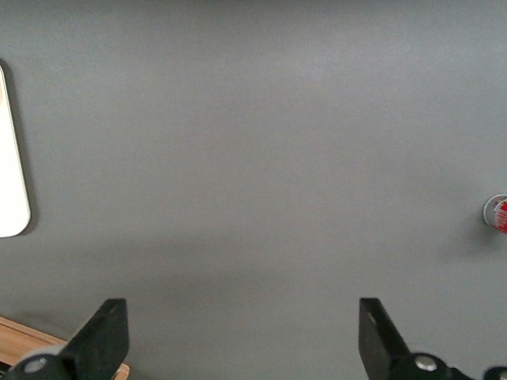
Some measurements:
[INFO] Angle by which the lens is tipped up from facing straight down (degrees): 9°
